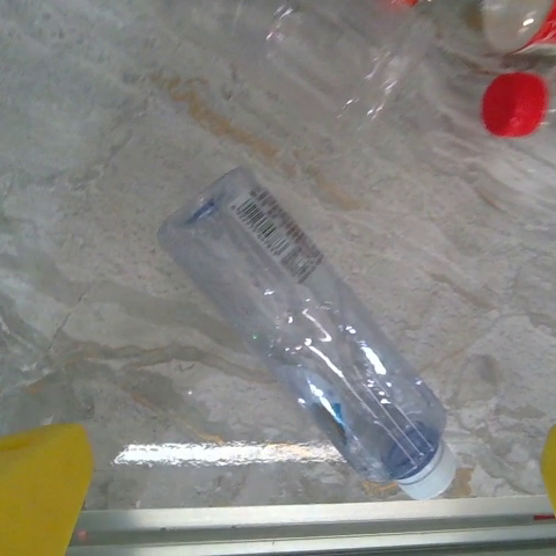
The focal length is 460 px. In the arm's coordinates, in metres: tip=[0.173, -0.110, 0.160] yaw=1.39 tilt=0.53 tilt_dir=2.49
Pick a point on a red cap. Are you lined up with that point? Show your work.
Red cap: pixel (516, 99)
Spot straight below the gripper: (241, 351)
Error right in the image ≈ 0.132 m
Error up in the image ≈ 0.129 m
Image right, in the arm's axes = (cos(yaw), sin(yaw)) = (cos(1.39), sin(1.39)) = (0.180, 0.984)
Image up, in the arm's axes = (-sin(yaw), cos(yaw)) = (-0.984, 0.180)
Move = error right · image right + error up · image up = 0.132 · (0.180, 0.984) + 0.129 · (-0.984, 0.180) = (-0.103, 0.153) m
New position = tip + move = (0.173, -0.110) + (-0.103, 0.153) = (0.070, 0.043) m
Length of the move = √((-0.103)² + 0.153²) = 0.184 m
Lined up (within 0.02 m)? 0.184 ≥ 0.02, so no
